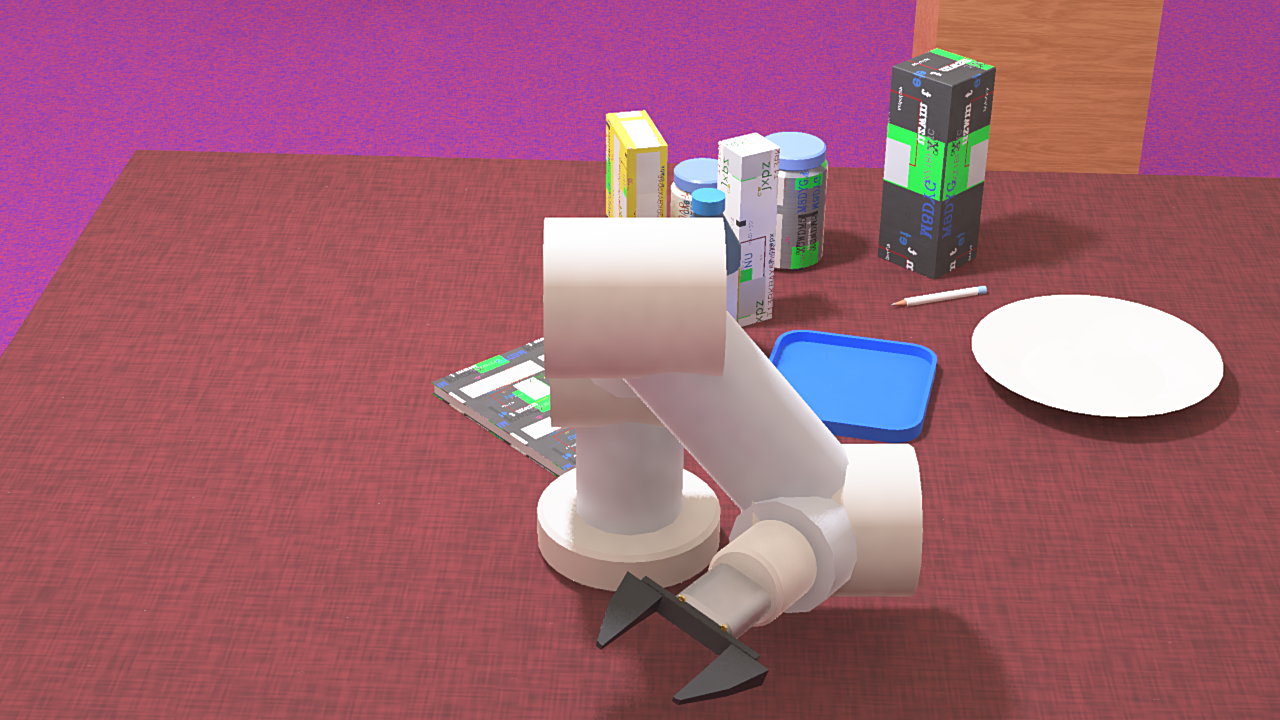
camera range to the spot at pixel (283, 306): 6.2 ft
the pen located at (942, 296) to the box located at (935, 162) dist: 0.4 ft
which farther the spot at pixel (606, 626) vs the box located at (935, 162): the box located at (935, 162)
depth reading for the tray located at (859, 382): 5.8 ft
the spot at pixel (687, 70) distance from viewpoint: 14.0 ft
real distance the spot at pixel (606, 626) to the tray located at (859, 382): 1.9 ft
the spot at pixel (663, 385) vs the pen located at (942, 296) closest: the spot at pixel (663, 385)
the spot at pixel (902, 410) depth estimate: 5.6 ft
